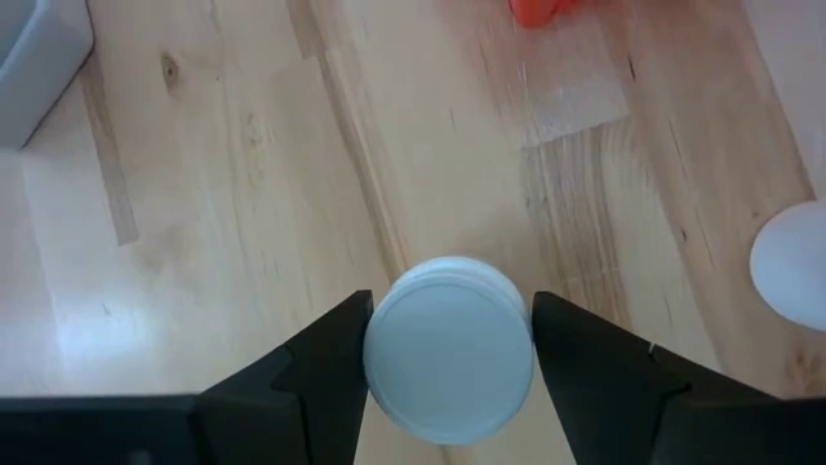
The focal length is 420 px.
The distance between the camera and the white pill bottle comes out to 8.4 centimetres.
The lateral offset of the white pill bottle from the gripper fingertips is 0.4 centimetres left.
